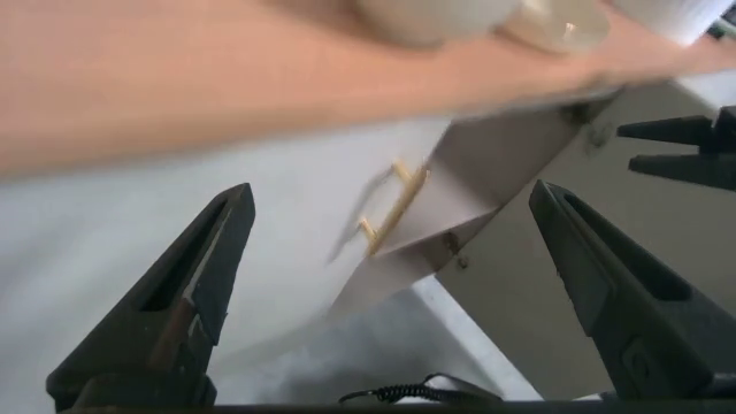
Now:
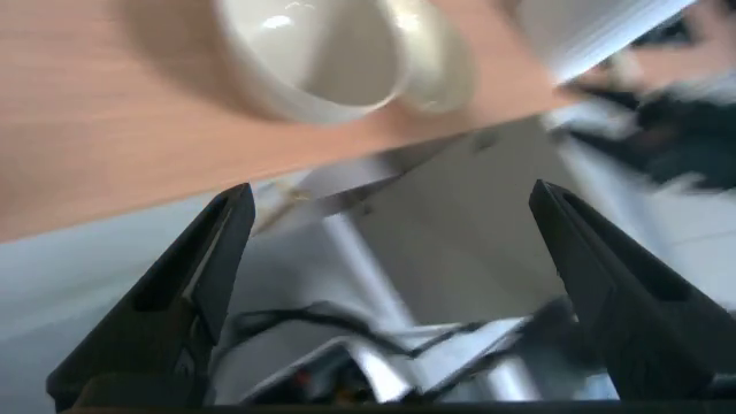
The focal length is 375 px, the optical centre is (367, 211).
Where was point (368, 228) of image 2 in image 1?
[469, 286]
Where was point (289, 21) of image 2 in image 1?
out of view
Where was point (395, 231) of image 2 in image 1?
[503, 282]
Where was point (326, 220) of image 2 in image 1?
[418, 288]
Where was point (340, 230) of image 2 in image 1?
[436, 298]
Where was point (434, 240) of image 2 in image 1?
[556, 281]
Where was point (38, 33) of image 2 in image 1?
out of view
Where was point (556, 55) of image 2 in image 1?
[668, 18]
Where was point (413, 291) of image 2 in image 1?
[539, 356]
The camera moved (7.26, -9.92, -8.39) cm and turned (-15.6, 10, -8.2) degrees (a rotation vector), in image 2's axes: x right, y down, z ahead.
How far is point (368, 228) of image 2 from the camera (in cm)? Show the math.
Same point in image 1: (469, 286)
Lens distortion: small
Without the rotation = (469, 286) rotated by (15.6, -10, 8.2) degrees = (396, 191)
Parallax in y = 191 - 228 = -37 px
Pixels from centre = 191 - 211 = -20 px
Depth = (focal length * move down - pixels from centre * move ahead) / parallax = (375 * (-9.92) - (-20) * (-8.39)) / (-37) = (-3720 - 167.8) / (-37) = -3887.8 / (-37) = 105.1 cm
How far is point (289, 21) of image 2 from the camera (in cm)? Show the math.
Same point in image 1: out of view, so can't triangulate
Depth by eye: about 33.2 cm
